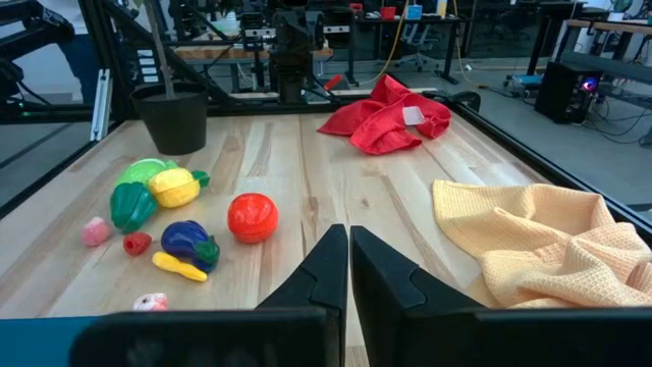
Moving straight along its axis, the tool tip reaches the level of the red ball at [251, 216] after 21.6 centimetres.
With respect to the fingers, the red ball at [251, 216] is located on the left.
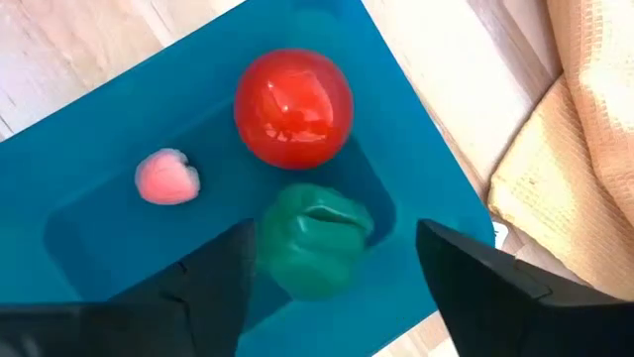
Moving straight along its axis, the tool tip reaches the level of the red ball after 3.3 centimetres.
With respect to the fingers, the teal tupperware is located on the left.
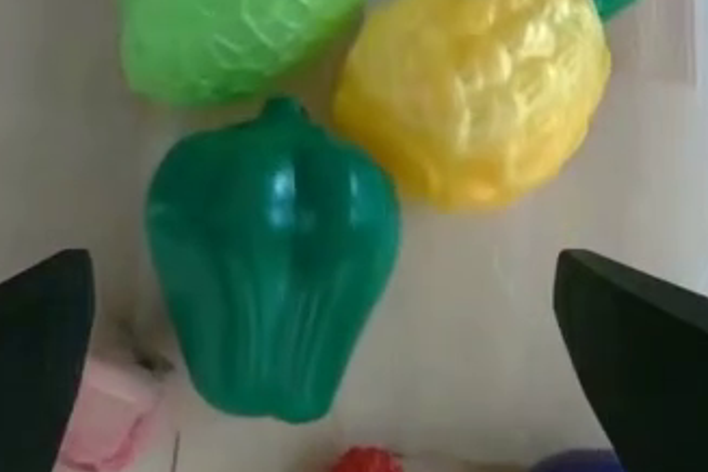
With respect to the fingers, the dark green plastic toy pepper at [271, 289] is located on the left.
